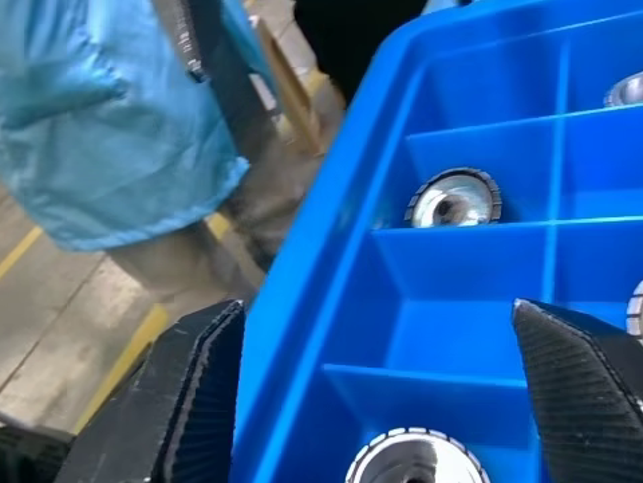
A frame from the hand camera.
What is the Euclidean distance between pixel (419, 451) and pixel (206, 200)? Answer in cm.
Around 64.5 cm.
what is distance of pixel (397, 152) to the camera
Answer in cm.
It's roughly 19.7 cm from the lens.
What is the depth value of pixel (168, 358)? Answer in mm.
I'd estimate 75 mm.
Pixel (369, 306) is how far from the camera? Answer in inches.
About 6.7 in.
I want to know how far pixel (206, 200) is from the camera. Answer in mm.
744 mm.
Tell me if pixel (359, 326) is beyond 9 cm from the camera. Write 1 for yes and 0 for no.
1
